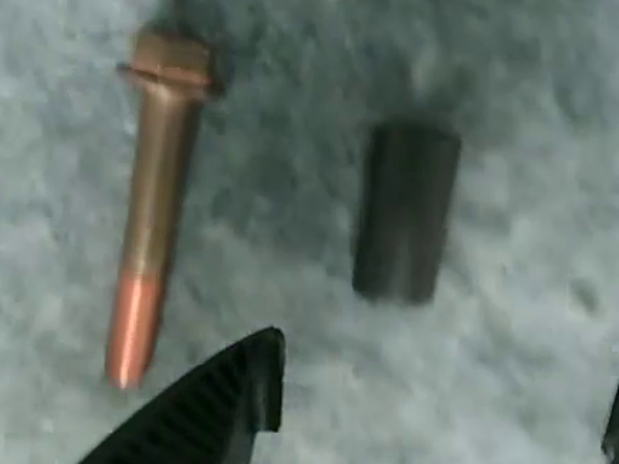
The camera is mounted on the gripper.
### is the point at (315, 33) more distant from the lens than the point at (188, 390)
A) No B) Yes
B

### Depth reading at the point at (151, 159)?
A) 14 cm B) 10 cm
A

### I want to know how far the point at (552, 372) is from the camera.
A) 15 cm B) 30 cm
A

### Is the point at (175, 132) nearer than 7 cm to the camera or not?
A) No B) Yes
A

### need distance the point at (552, 372) to the point at (188, 390)
A) 5 cm B) 9 cm
B

